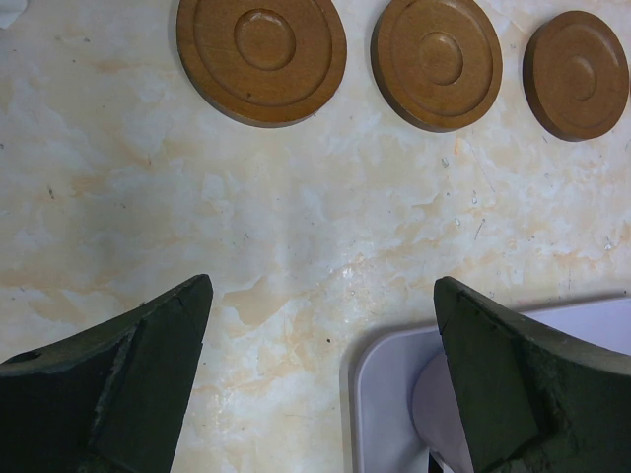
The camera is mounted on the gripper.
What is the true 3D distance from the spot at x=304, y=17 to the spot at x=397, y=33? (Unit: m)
0.070 metres

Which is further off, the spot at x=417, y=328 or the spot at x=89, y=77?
the spot at x=417, y=328

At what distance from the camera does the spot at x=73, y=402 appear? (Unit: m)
0.069 metres

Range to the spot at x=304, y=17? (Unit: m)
0.255 metres

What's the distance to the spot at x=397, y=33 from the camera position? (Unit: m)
0.275 metres

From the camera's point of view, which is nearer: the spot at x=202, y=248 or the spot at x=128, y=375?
the spot at x=128, y=375

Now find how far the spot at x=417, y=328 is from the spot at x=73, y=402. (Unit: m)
0.241 metres

